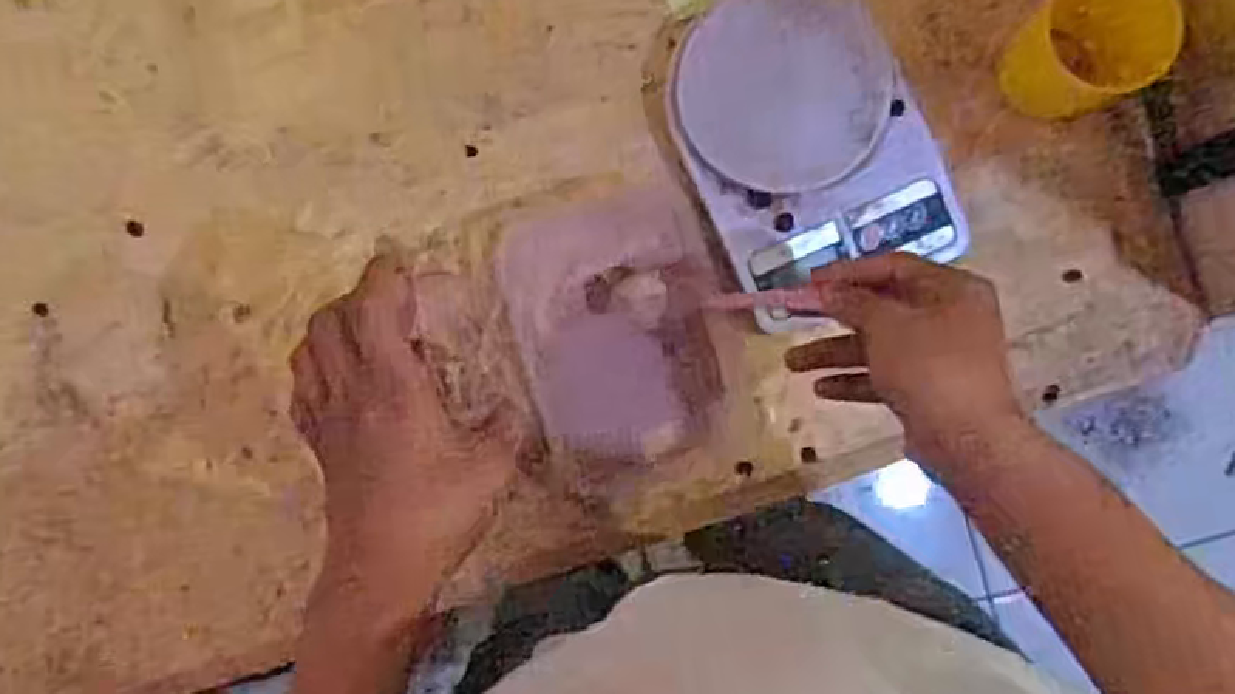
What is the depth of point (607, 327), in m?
0.651
